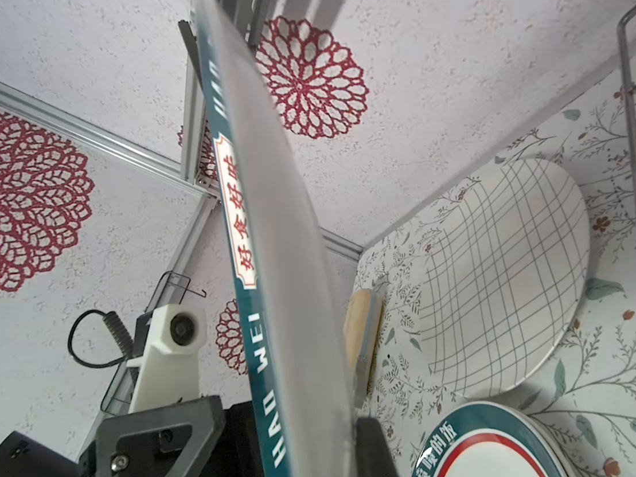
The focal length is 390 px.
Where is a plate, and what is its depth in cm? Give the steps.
Location: (504, 278)
Edges: (464, 395), (540, 160)
Size in pixels = √((540 - 464)² + (395 - 160)²) = 247 px
True size ≈ 25.3 cm
Depth = focal length × true size / size in pixels = 390 × 25.3 / 247 = 39.9 cm
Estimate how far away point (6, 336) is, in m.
0.663
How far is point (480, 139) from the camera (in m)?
0.575
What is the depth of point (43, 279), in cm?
71.0
